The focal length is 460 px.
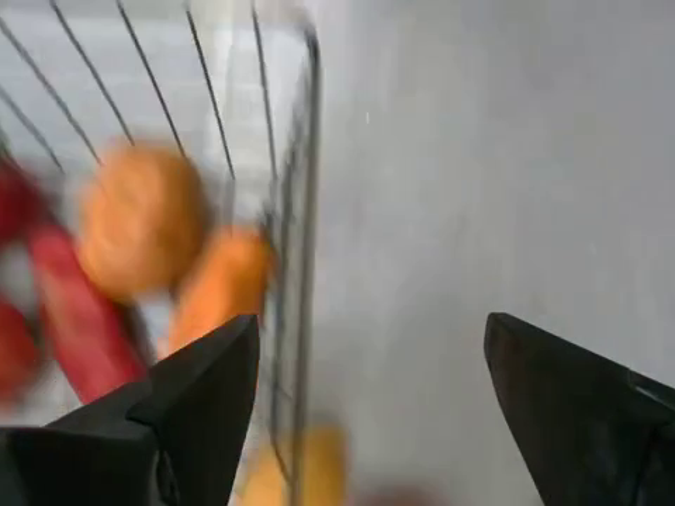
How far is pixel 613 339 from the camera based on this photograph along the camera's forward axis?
0.977 feet

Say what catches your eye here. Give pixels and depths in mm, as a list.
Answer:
- orange round (137, 218): 238 mm
- carrot (221, 281): 252 mm
- red chili (80, 316): 251 mm

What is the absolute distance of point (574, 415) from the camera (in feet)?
0.240

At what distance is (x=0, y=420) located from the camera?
10.45 inches

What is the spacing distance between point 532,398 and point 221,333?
0.204ft

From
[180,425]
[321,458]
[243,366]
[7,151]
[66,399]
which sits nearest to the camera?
[180,425]

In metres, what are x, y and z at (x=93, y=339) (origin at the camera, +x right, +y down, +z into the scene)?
(-0.135, 0.048, 0.248)

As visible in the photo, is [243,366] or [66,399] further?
[66,399]

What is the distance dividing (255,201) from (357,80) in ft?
0.378

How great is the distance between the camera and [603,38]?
0.346 meters

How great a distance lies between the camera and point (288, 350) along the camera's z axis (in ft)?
0.929

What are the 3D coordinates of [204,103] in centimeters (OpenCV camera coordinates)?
(-9.2, -10.4, 31.5)

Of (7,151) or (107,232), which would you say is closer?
(107,232)

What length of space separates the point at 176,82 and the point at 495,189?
23.4cm

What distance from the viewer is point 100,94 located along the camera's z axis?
0.312 metres

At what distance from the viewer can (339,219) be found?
30.4cm

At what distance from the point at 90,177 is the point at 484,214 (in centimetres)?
26.5

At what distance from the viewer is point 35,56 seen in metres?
0.315
